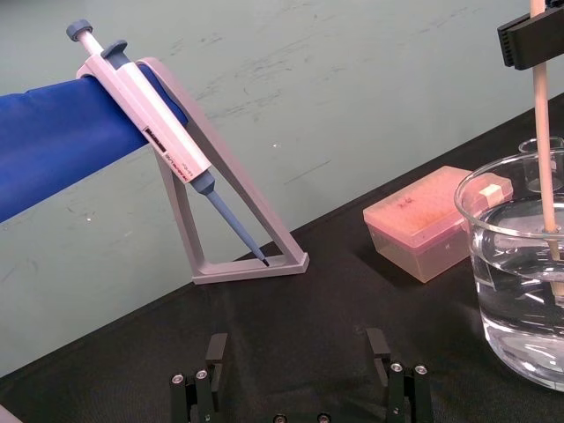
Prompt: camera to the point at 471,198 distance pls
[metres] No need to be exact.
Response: 0.21 metres.

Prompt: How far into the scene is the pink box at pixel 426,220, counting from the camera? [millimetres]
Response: 289 millimetres.

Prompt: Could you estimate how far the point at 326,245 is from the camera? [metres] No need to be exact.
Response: 0.42 metres.

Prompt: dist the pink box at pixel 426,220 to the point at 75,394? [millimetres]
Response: 389 millimetres.

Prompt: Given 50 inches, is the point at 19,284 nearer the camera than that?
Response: Yes.

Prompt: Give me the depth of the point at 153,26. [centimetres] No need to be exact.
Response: 56 centimetres.

